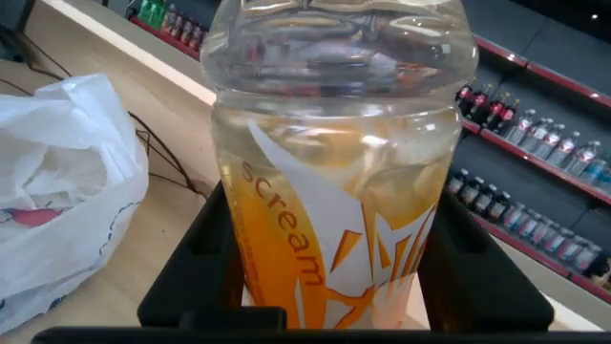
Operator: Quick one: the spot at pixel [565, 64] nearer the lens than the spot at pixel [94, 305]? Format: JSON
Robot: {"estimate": false}
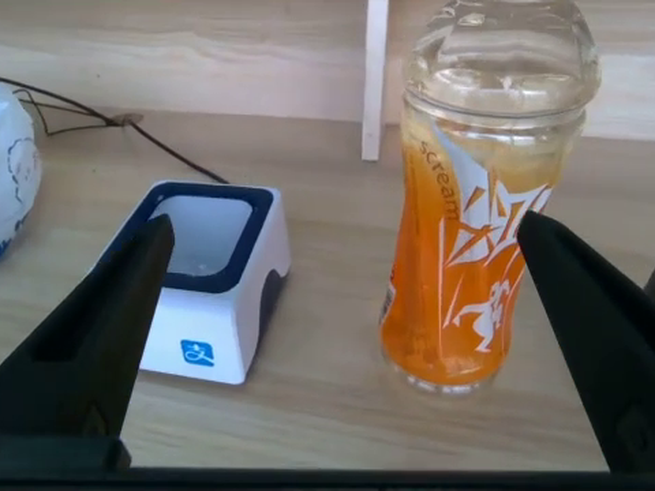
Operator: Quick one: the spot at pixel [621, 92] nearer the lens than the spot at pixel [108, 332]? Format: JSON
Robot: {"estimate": false}
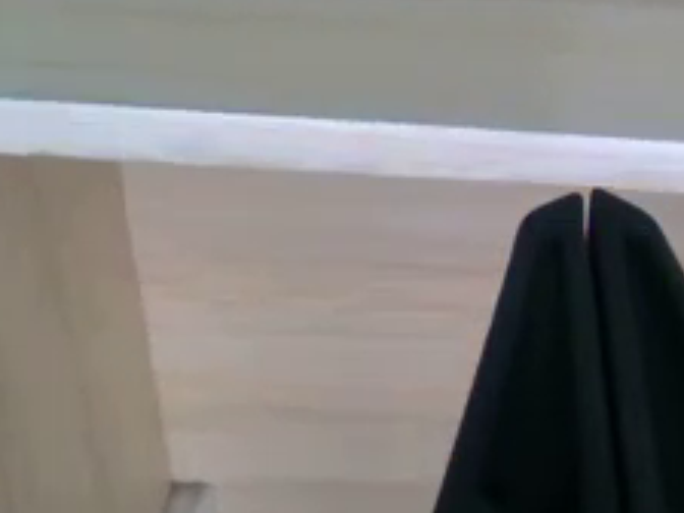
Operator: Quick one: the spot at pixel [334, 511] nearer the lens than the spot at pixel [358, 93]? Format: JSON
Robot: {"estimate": false}
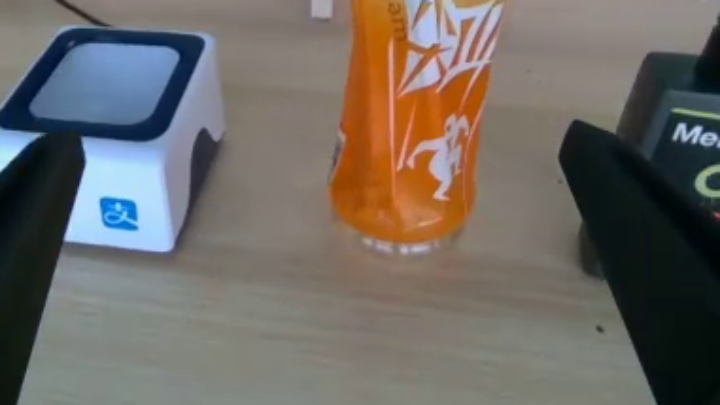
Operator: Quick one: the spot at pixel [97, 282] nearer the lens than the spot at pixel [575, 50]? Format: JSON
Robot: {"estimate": true}
